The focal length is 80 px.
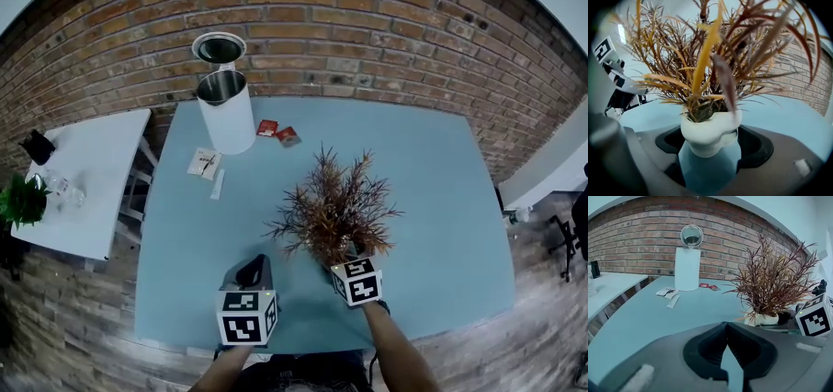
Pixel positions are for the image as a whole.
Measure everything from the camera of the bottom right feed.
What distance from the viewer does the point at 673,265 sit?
0.577 m

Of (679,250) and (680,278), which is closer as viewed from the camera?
(679,250)

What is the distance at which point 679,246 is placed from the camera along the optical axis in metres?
0.515

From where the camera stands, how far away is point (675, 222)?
16.84 inches

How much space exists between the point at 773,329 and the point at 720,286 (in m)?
0.429

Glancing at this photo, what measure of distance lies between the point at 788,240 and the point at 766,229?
0.422 m

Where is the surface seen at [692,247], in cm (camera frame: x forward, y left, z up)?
(42.9, 12.2, 28.1)

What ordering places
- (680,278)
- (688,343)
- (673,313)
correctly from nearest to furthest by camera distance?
(688,343) → (673,313) → (680,278)

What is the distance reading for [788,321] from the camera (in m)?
0.128

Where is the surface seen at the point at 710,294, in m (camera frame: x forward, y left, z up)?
(0.417, 0.003, 0.000)

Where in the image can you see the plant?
(773, 284)

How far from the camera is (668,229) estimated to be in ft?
1.465

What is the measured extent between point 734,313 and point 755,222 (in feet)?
2.620

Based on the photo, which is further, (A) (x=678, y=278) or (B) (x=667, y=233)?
(B) (x=667, y=233)

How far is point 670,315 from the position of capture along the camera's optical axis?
0.250 m

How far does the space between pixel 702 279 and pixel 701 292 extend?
0.226 metres

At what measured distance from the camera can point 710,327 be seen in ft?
0.304

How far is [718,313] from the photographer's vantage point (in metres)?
0.287
